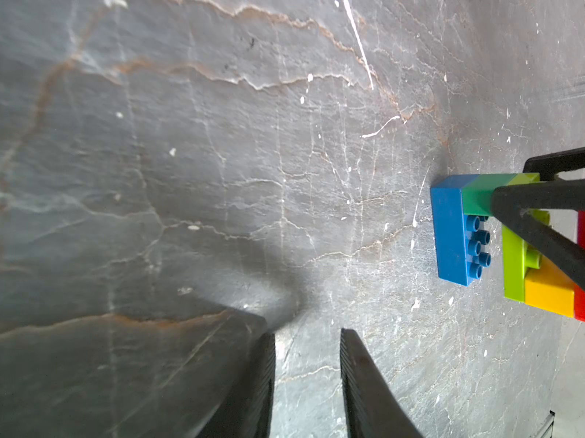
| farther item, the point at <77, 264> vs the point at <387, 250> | The point at <387, 250>. |
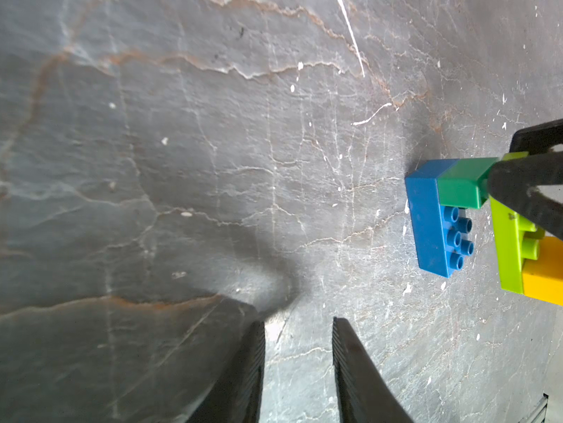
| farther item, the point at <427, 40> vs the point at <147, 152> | The point at <427, 40>. |
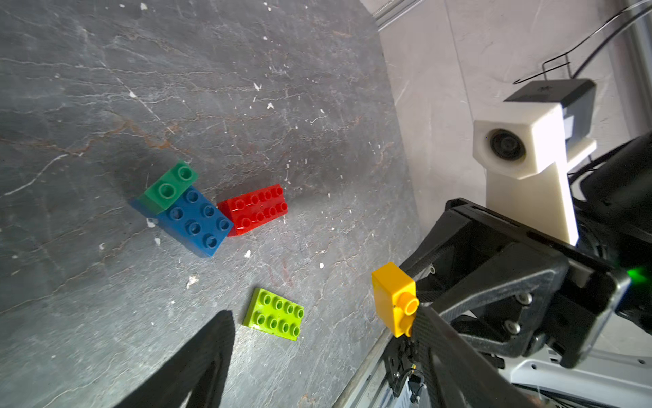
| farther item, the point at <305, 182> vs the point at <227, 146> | The point at <305, 182>. |
